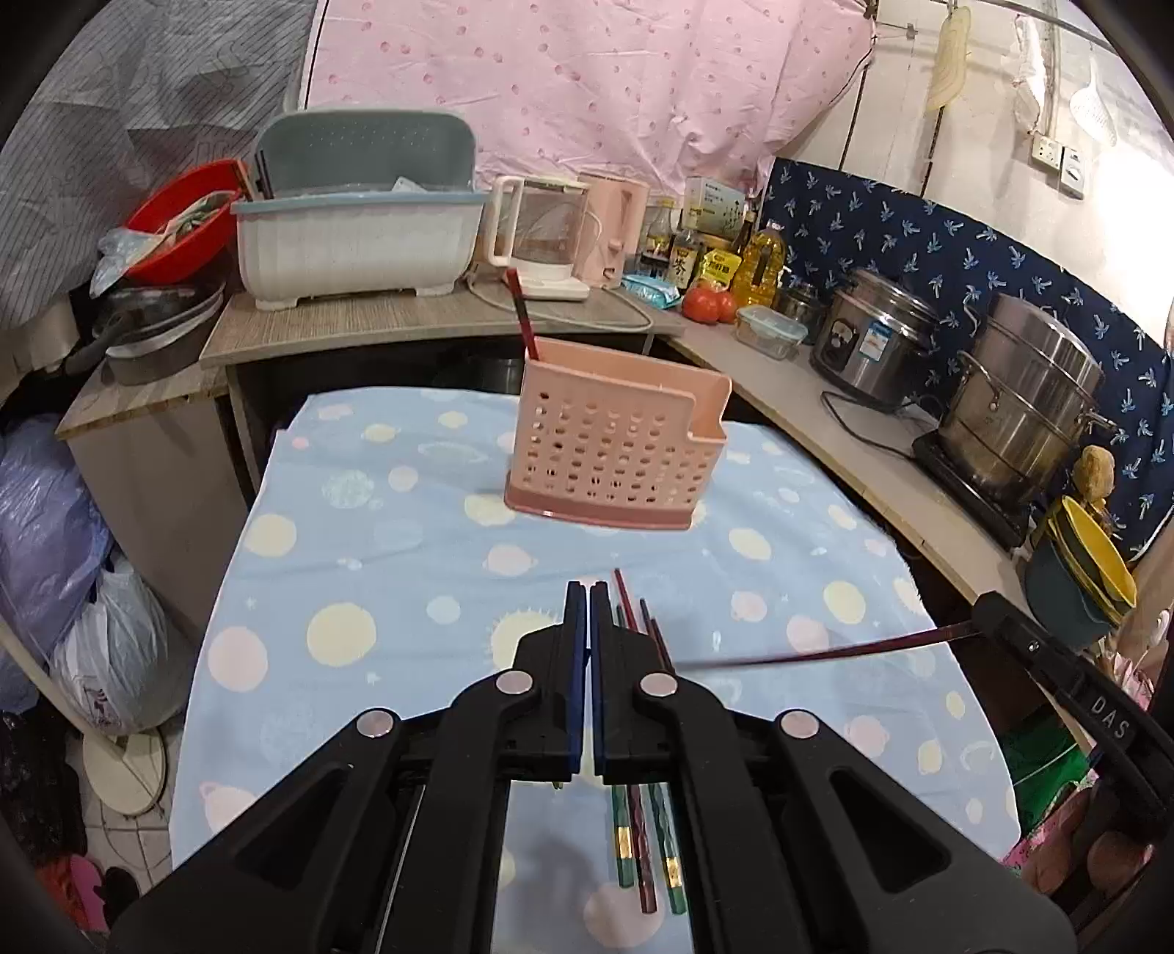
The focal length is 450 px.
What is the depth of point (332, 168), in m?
0.58
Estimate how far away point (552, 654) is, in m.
0.09
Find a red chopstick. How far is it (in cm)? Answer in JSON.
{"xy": [511, 273], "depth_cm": 28.0}
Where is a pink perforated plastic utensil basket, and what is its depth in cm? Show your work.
Location: (617, 439)
Edges: (517, 422), (718, 457)
Size in pixels = sqrt((718 - 517)^2 + (457 - 422)^2) = 204 px
True size: about 17.8 cm
Distance from the camera = focal length * true size / size in pixels = 450 * 17.8 / 204 = 39.3 cm
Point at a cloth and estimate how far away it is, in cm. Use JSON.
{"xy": [385, 577], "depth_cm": 31.5}
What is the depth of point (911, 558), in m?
0.50
